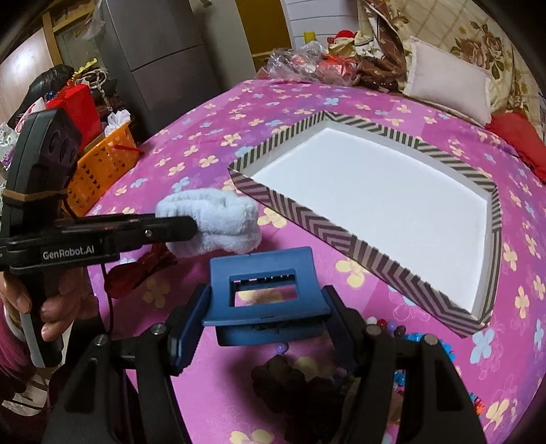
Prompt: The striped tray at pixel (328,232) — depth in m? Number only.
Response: 0.180

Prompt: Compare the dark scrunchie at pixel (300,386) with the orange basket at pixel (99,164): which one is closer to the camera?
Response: dark scrunchie

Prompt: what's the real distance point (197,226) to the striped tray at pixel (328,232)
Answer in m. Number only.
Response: 0.111

